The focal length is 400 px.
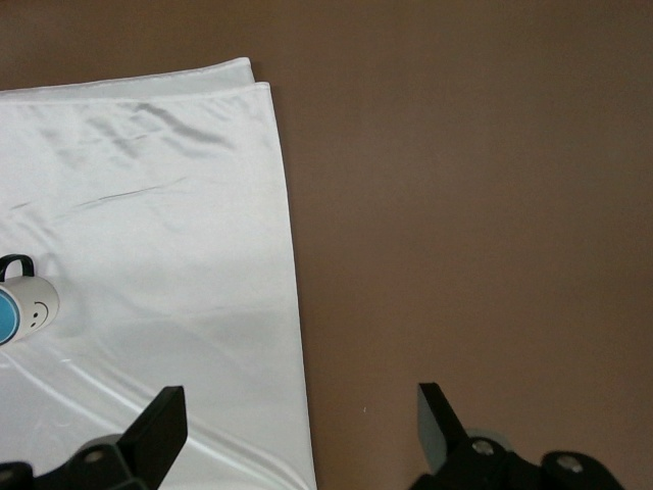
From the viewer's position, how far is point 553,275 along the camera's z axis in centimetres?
63.3

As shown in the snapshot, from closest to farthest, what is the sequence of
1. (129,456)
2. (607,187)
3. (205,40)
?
(129,456) < (205,40) < (607,187)

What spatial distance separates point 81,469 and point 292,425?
0.60 metres

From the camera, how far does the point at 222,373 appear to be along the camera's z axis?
635 mm

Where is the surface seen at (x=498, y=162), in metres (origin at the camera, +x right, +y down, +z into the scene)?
(0.264, -0.130, 0.612)

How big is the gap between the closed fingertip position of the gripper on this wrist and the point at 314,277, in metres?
0.46

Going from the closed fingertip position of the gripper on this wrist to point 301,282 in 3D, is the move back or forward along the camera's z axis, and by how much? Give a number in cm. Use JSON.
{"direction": "forward", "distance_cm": 46.0}

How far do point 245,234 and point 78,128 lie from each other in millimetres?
295

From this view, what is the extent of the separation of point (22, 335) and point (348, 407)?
0.49 meters

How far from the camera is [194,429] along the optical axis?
64.4cm

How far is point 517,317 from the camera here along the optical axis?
63.9cm

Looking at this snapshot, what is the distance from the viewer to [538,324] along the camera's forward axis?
0.64m

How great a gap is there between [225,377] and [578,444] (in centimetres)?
60.4

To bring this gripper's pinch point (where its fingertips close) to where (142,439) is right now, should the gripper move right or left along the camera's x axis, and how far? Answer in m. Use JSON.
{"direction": "left", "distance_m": 0.044}

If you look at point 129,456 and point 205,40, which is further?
point 205,40

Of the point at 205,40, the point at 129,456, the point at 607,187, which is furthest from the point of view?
the point at 607,187

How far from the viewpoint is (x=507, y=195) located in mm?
618

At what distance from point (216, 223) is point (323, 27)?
336 mm

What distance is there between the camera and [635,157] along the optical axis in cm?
61.7

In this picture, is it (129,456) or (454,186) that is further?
(454,186)

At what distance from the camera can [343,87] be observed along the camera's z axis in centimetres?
59.5

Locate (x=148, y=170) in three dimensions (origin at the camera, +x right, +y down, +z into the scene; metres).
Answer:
(-0.274, -0.115, 0.598)

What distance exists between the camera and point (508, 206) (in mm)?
620

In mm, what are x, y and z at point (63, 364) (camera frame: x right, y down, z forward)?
(-424, 189, 626)

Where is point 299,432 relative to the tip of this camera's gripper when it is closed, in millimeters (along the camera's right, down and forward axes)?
(-38, 246, 484)

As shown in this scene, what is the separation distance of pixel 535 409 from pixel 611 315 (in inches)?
7.87

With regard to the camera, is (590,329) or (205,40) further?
(590,329)
